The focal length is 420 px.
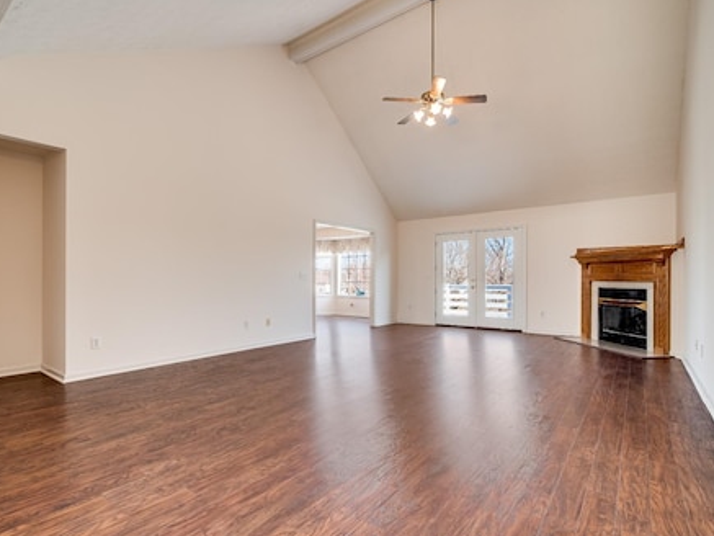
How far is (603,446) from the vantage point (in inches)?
97.3

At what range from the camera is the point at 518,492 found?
6.36 ft

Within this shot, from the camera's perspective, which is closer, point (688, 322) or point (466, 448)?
point (466, 448)

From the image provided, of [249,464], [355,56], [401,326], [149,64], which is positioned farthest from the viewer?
[401,326]

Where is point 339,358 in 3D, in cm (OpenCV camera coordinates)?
(-23, 116, 524)

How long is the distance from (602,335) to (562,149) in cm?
289

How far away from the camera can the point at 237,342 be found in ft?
18.6

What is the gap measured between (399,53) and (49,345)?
18.2ft

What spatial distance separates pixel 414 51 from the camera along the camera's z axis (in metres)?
5.66

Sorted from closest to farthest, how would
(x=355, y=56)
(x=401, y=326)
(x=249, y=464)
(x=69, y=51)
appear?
(x=249, y=464) → (x=69, y=51) → (x=355, y=56) → (x=401, y=326)

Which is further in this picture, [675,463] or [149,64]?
[149,64]

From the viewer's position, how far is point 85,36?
12.1ft

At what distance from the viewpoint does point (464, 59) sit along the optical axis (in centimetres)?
549

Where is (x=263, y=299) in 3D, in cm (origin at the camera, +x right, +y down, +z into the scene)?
(-137, 48, 607)

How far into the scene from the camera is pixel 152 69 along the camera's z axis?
472 centimetres

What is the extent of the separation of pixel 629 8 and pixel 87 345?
6660 millimetres

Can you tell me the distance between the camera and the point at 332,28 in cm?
556

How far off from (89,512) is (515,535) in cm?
181

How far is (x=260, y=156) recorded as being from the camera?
6024 mm

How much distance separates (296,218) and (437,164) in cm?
261

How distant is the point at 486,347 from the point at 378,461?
415 centimetres

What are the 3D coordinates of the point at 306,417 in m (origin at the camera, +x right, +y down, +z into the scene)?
(-0.37, 1.10, 3.02)

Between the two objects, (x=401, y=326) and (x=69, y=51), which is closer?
(x=69, y=51)
